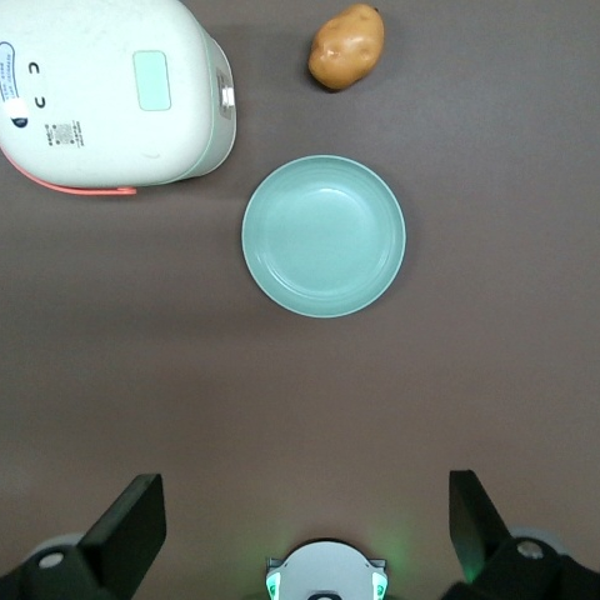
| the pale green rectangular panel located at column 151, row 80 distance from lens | 38 cm |
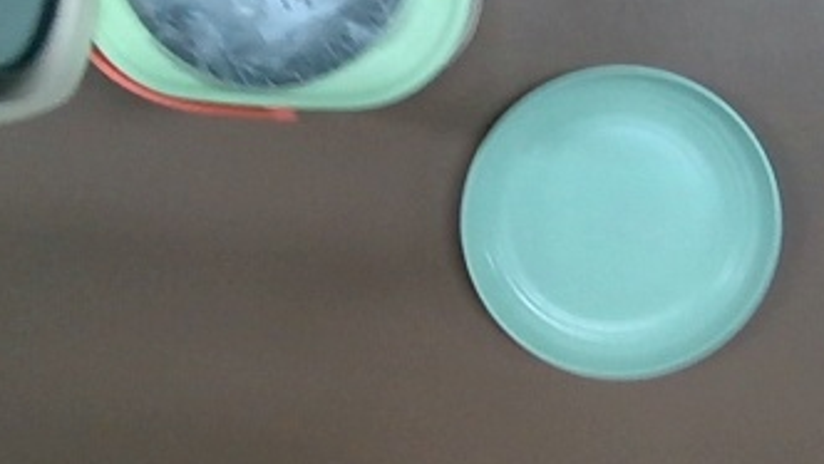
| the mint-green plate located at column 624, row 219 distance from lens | 61 cm |
